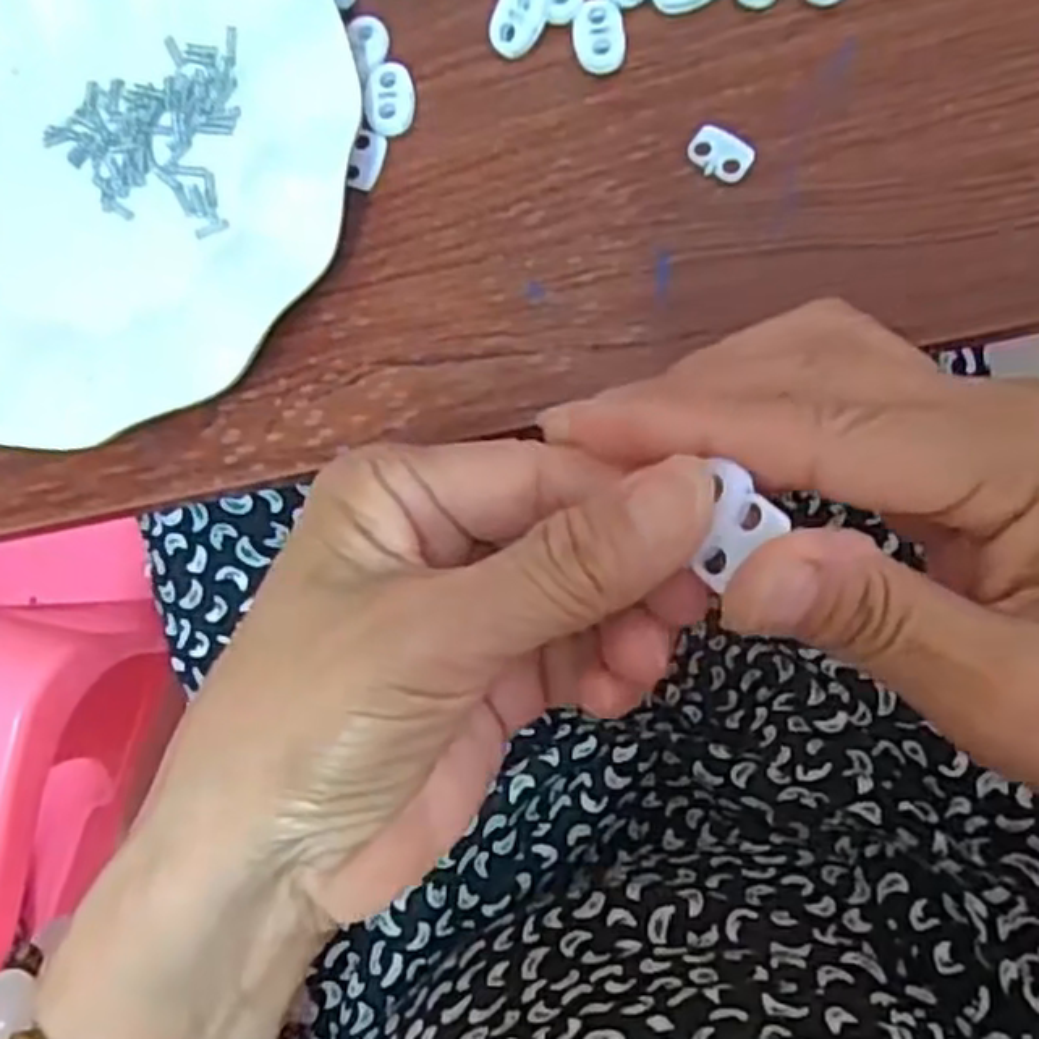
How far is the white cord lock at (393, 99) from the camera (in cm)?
33.6
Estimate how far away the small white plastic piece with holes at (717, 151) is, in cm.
31.8
